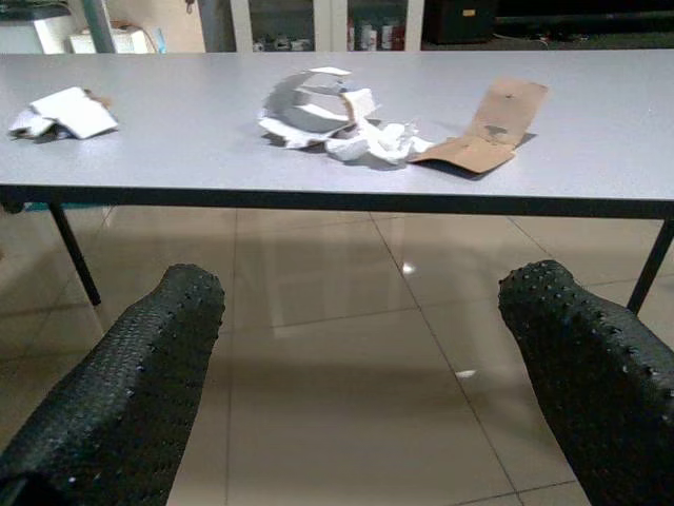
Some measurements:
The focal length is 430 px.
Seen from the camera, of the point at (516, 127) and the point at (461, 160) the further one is the point at (516, 127).
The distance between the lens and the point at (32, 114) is 0.44 m.
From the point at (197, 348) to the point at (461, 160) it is 0.30 m.
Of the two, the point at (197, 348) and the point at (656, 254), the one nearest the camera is the point at (197, 348).
